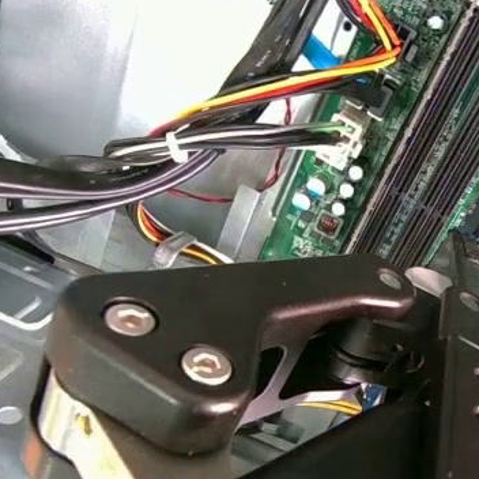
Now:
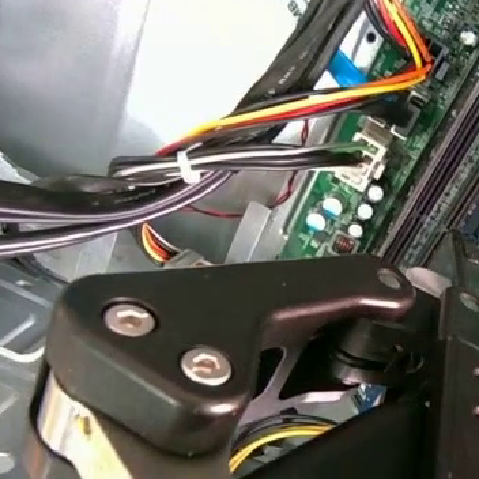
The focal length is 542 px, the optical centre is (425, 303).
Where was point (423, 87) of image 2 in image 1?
[396, 70]
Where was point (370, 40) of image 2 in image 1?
[347, 29]
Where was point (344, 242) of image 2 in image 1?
[329, 221]
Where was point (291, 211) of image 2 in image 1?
[279, 194]
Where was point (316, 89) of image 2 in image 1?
[293, 71]
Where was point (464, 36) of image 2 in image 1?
[432, 20]
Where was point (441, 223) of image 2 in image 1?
[419, 201]
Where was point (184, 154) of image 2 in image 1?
[172, 134]
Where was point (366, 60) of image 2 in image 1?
[344, 49]
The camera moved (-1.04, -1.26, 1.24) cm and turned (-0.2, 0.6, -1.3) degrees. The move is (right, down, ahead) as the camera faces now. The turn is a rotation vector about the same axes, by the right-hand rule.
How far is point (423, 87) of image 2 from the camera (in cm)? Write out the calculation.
Match in image 1: (396, 70)
Lens distortion: small
With the camera's turn undone = (396, 70) rotated by (0.2, -0.6, 1.3) degrees = (396, 67)
Disparity in x = 396 - 423 = -27 px
Pixels from centre = 396 - 425 = -29 px
Depth = (focal length * move right - pixels from centre * move ahead) / disparity = (542 * (-1.04) - (-29) * 1.24) / (-27) = (-563.68 - (-35.96)) / (-27) = -527.72 / (-27) = 19.5 cm
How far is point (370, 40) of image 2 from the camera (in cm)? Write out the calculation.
Match in image 1: (347, 29)
Lens distortion: small
With the camera's turn undone = (347, 29) rotated by (0.2, -0.6, 1.3) degrees = (347, 24)
Disparity in x = 347 - 370 = -23 px
Pixels from centre = 347 - 425 = -78 px
Depth = (focal length * move right - pixels from centre * move ahead) / disparity = (542 * (-1.04) - (-78) * 1.24) / (-23) = (-563.68 - (-96.72)) / (-23) = -466.96 / (-23) = 20.3 cm
